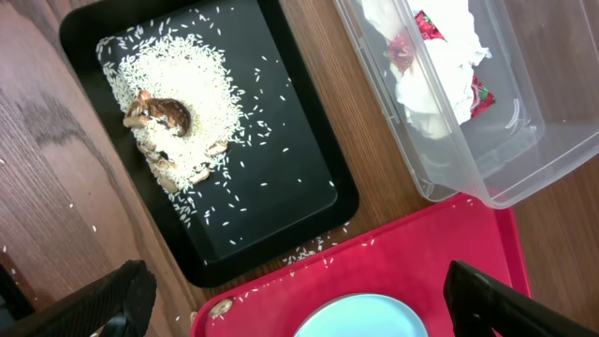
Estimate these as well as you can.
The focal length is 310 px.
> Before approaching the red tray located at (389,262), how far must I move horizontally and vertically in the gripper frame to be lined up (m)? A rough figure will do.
Go 0.11 metres right and 0.19 metres down.
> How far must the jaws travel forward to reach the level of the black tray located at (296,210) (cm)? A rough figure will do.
Around 21 centimetres to go.
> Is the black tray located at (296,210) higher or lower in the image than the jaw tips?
In the image, the black tray located at (296,210) appears higher than the jaw tips.
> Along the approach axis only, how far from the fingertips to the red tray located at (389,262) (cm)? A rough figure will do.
21 centimetres or so.
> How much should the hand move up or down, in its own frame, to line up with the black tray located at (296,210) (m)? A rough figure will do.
The gripper should go 0.12 metres down.
